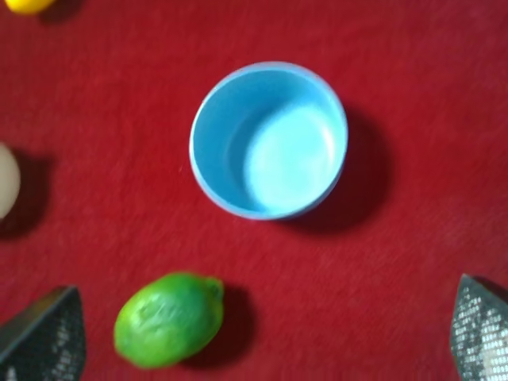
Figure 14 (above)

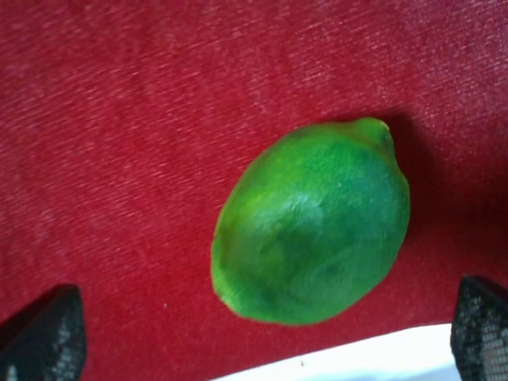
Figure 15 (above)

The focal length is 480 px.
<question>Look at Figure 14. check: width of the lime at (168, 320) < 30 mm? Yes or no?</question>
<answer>No.</answer>
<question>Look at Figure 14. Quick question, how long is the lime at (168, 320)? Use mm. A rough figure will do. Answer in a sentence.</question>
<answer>The physical length of the lime at (168, 320) comes to roughly 87 mm.</answer>
